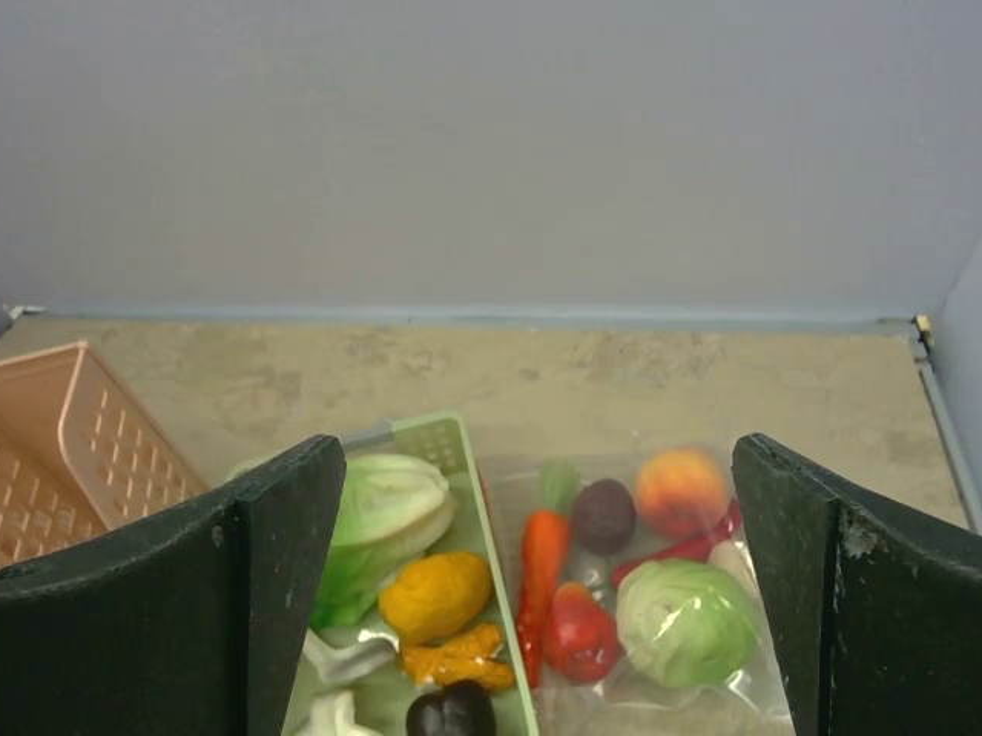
**Question:** In the photo, is the carrot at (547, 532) right or left of the red chili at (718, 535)?
**Answer:** left

**Question:** For grasp planning: is the width of the pale-green cabbage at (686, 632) less than 0.04 meters? Reply YES or NO.
**Answer:** NO

